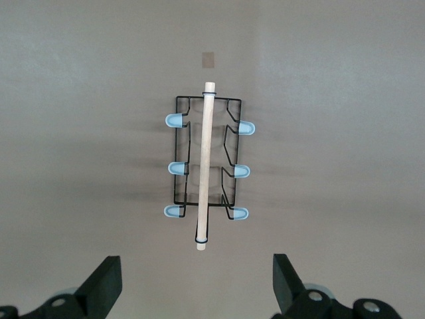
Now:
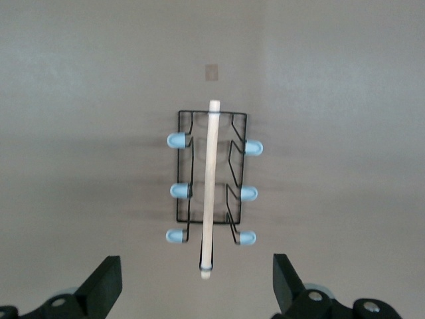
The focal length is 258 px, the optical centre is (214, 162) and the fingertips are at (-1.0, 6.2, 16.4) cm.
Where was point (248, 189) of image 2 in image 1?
[241, 168]
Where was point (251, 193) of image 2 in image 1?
[244, 171]
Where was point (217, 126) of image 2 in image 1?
[212, 106]
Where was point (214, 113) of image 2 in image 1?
[209, 94]
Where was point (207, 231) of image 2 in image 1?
[202, 205]
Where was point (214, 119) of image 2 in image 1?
[209, 100]
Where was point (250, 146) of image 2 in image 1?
[243, 126]
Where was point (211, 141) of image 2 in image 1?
[206, 120]
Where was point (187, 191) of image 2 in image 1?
[184, 168]
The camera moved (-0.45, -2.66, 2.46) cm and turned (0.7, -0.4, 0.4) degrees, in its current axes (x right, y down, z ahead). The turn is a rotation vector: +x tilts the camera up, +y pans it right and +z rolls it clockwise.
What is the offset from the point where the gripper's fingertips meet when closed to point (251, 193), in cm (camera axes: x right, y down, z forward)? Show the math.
In image 1: (244, 171)
Lens distortion: small
Corrected for the turn = (244, 171) rotated by (-0.7, 0.4, -0.4) degrees = (246, 174)
Shift in y = 174 − 193 = -19 px
Pixels from centre = 174 − 162 = 12 px
Depth = (focal length × move down − pixels from centre × move ahead) ÷ shift = (258 × (-2.66) − 12 × 2.46) ÷ (-19) = (-686.28 − 29.52) ÷ (-19) = -715.8 ÷ (-19) = 37.7 cm
Right of the camera = (x − centre x) × depth ÷ focal length = (251 − 214) × 37.7 ÷ 258 = 5.4 cm
Down from the camera = (y − centre y) × depth ÷ focal length = (193 − 162) × 37.7 ÷ 258 = 4.5 cm
From the fingertips = (right, down, depth) − fingertips = (5.4, 4.5, 37.7) − (-1.0, 6.2, 16.4) = (6.4, -1.7, 21.3) cm
Would closing now pinch that exact spot? no
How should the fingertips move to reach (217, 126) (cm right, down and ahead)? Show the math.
In image 1: (212, 106)
Lens distortion: small
Corrected for the turn = (212, 106) rotated by (-0.7, 0.4, -0.4) degrees = (213, 109)
Shift in y = 109 − 126 = -17 px
Pixels from centre = 109 − 162 = -53 px
Depth = (focal length × move down − pixels from centre × move ahead) ÷ shift = (258 × (-2.66) − (-53) × 2.46) ÷ (-17) = (-686.28 − (-130.38)) ÷ (-17) = -555.9 ÷ (-17) = 32.7 cm
Right of the camera = (x − centre x) × depth ÷ focal length = (217 − 214) × 32.7 ÷ 258 = 0.4 cm
Down from the camera = (y − centre y) × depth ÷ focal length = (126 − 162) × 32.7 ÷ 258 = -4.6 cm
From the fingertips = (right, down, depth) − fingertips = (0.4, -4.6, 32.7) − (-1.0, 6.2, 16.4) = (1.4, -10.8, 16.3) cm
Would closing now pinch that exact spot? no
